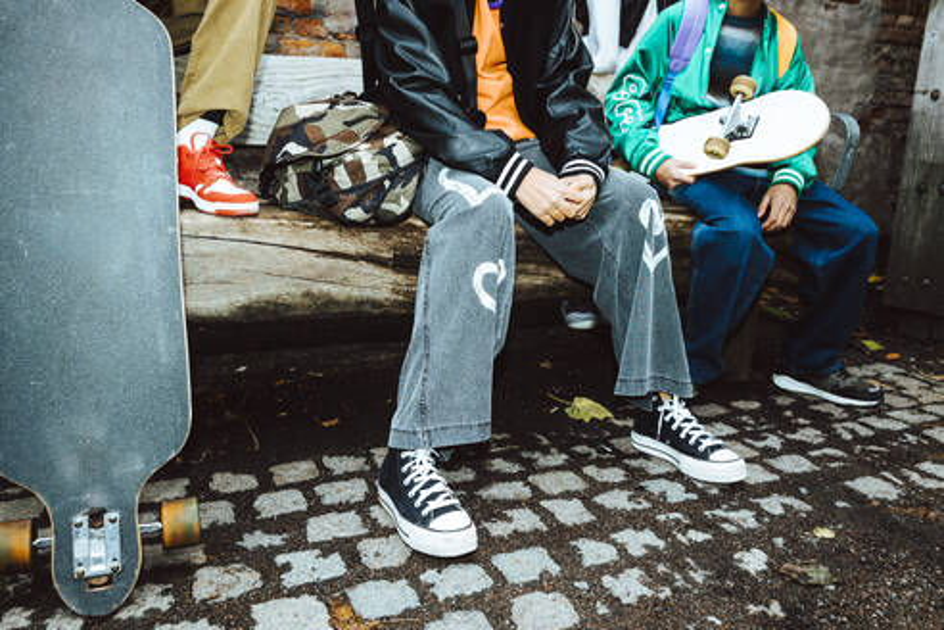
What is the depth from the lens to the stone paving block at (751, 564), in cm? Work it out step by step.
Edges: (734, 557), (768, 557)
Real size across the line of sight ≈ 8.0 cm
Apparent size = 768 - 734 = 34 px
Focal length ≈ 660 px
Distance from the camera = focal length · real size / apparent size = 660 · 8.0 / 34 = 155.3 cm
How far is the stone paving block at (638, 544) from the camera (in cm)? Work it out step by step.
Edges: (610, 535), (665, 545)
Real size across the line of sight ≈ 13.4 cm
Apparent size = √((665 - 610)² + (545 - 535)²) = 56 px
Distance from the camera = focal length · real size / apparent size = 660 · 13.4 / 56 = 157.9 cm
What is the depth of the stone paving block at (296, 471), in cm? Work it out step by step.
Edges: (272, 477), (317, 467)
Real size across the line of sight ≈ 13.2 cm
Apparent size = √((317 - 272)² + (477 - 467)²) = 46 px
Distance from the camera = focal length · real size / apparent size = 660 · 13.2 / 46 = 189.4 cm
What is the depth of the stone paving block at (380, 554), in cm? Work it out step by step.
Edges: (359, 557), (408, 549)
Real size across the line of sight ≈ 11.4 cm
Apparent size = √((408 - 359)² + (557 - 549)²) = 50 px
Distance from the camera = focal length · real size / apparent size = 660 · 11.4 / 50 = 150.5 cm
